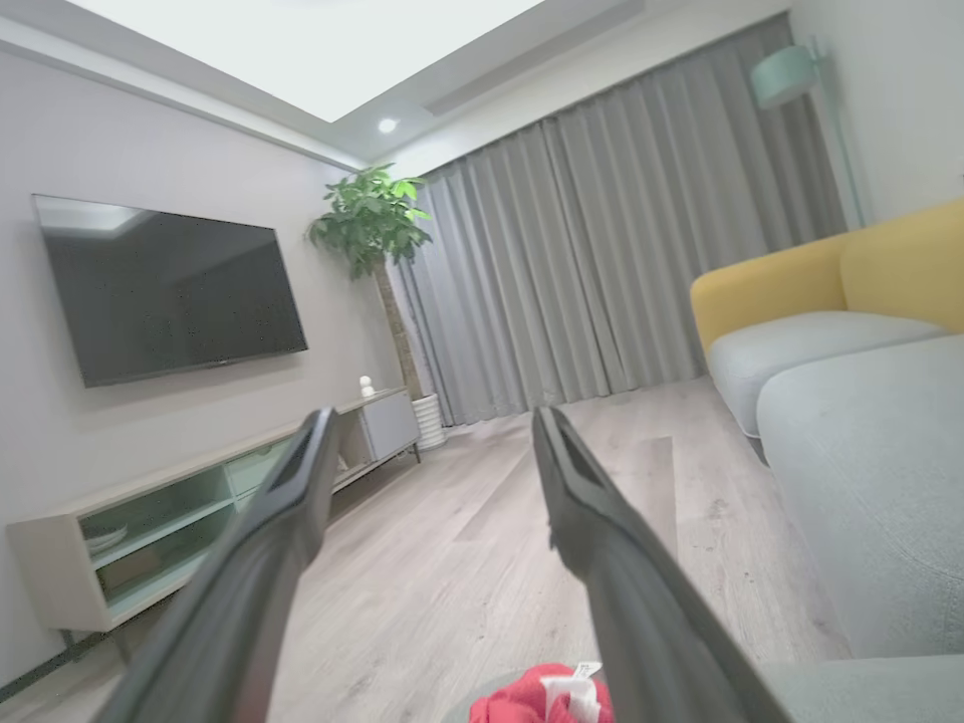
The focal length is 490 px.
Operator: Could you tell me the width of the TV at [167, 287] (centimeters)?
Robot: 71.3 cm
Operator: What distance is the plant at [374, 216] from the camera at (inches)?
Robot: 121.4 in
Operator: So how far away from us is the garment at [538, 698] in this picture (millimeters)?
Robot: 277 mm
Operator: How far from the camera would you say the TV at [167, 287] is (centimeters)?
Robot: 207.8 cm
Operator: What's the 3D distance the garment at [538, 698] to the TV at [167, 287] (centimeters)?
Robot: 224.1 cm
